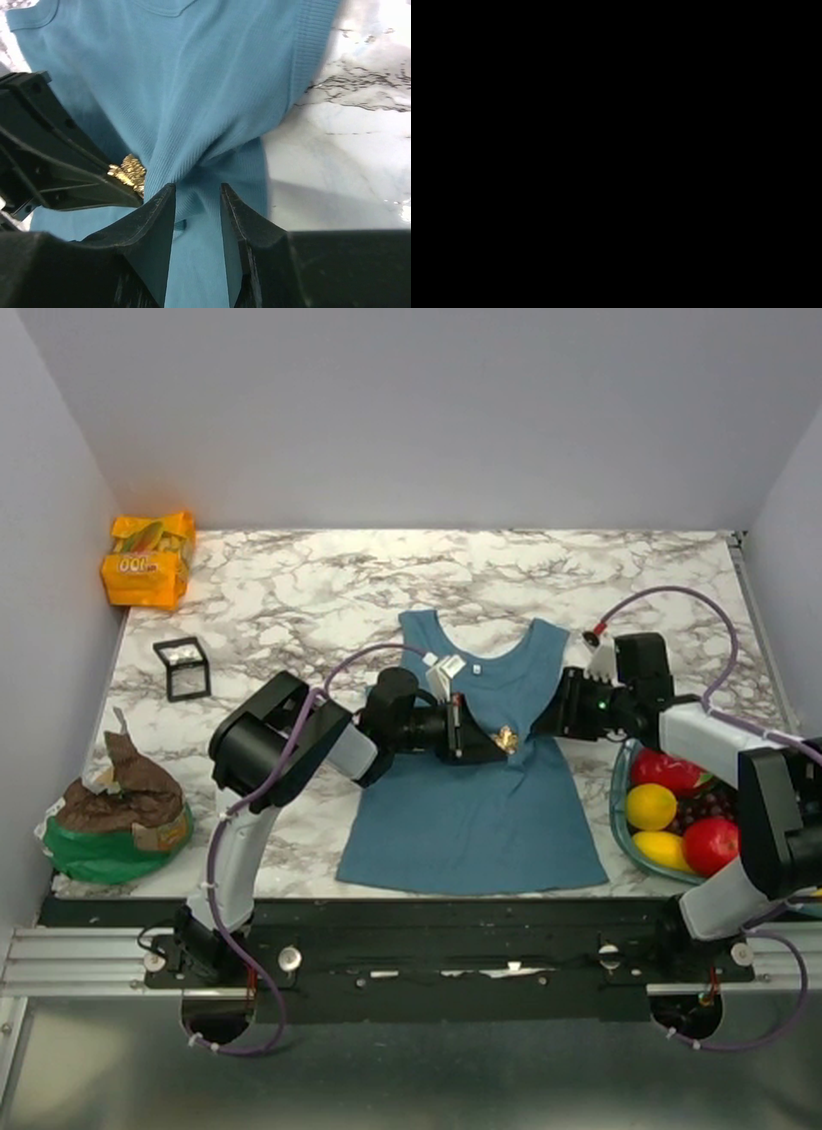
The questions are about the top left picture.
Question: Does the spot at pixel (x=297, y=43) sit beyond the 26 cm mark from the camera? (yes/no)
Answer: No.

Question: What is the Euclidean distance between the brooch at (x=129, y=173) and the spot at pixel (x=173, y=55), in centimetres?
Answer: 9.1 cm.

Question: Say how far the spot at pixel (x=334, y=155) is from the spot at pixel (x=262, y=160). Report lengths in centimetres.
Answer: 4.2 cm.

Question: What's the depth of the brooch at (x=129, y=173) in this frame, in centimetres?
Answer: 18.4 cm.

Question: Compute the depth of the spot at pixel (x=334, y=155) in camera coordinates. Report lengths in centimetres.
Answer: 14.2 cm.

